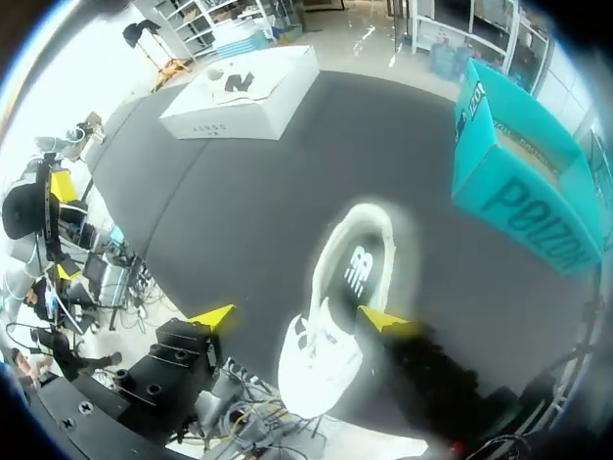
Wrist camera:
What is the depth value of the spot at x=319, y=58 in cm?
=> Approximately 175 centimetres.
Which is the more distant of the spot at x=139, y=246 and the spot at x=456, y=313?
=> The spot at x=139, y=246.
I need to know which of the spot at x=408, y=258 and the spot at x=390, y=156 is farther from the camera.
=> The spot at x=390, y=156.
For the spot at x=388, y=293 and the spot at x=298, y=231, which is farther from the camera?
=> The spot at x=298, y=231.
